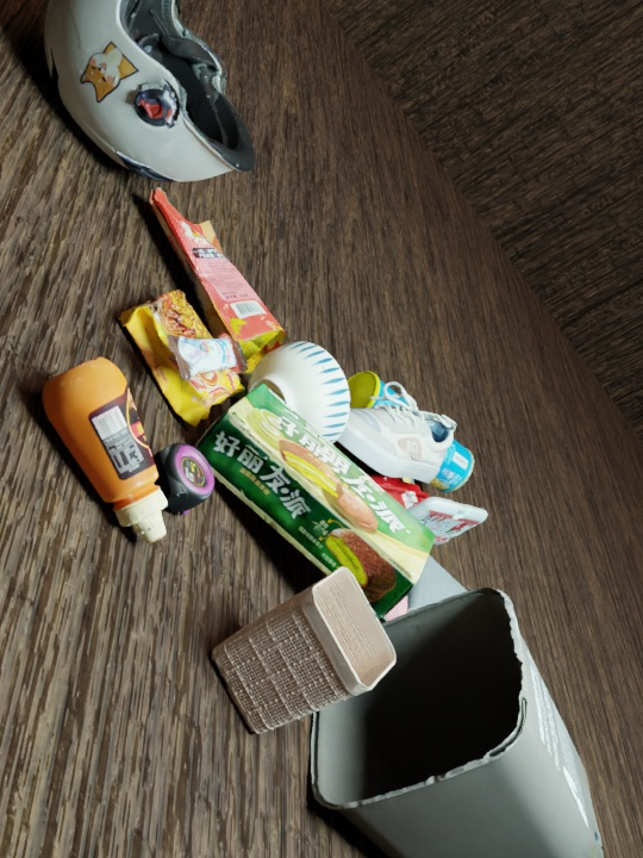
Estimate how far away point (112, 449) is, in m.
0.82
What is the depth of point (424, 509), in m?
1.29
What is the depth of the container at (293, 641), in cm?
88.1
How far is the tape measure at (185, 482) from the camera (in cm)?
93.4
